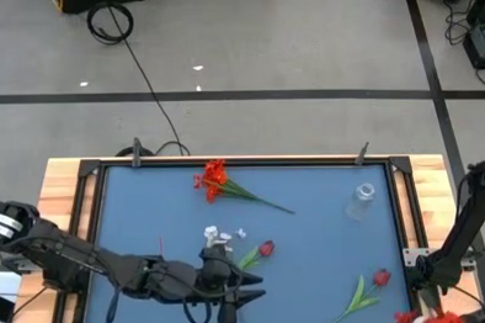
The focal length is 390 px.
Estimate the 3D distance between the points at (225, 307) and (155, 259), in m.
0.159
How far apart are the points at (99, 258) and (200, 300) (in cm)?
20.1
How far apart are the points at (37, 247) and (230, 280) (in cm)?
36.1
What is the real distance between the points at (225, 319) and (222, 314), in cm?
1.4
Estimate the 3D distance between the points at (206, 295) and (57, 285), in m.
0.392
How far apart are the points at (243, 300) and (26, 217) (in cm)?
43.0
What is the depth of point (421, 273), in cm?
93.4
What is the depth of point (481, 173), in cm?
74.4
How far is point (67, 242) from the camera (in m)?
0.675
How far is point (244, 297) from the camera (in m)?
0.769
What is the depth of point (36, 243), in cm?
64.9
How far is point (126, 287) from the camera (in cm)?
72.0
